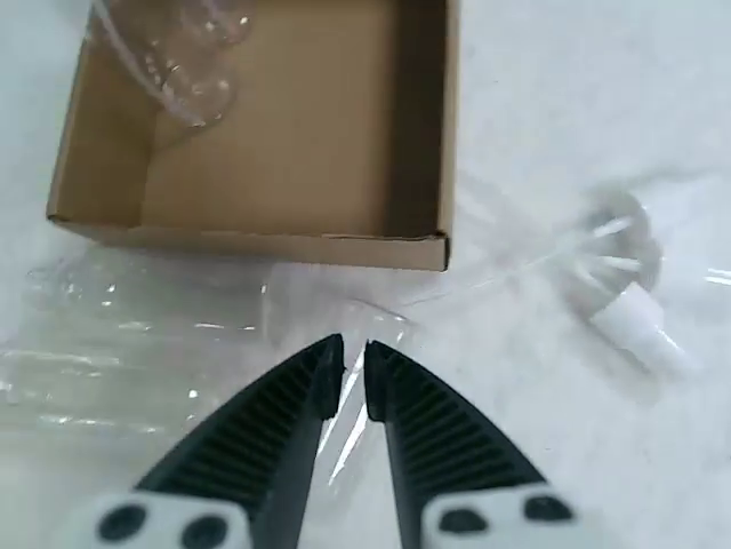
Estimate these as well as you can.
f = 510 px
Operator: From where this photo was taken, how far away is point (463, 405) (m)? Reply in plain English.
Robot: The distance from the camera to point (463, 405) is 0.108 m.
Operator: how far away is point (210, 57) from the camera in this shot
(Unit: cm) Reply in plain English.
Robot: From where the picture was taken, point (210, 57) is about 26.7 cm away.
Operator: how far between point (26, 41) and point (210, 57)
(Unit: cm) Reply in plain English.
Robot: As the crow flies, point (26, 41) to point (210, 57) is 11.8 cm.
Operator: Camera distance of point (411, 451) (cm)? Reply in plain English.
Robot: Point (411, 451) is at a depth of 9.5 cm.
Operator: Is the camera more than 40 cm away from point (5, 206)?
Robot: No
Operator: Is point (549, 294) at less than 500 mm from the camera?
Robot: Yes
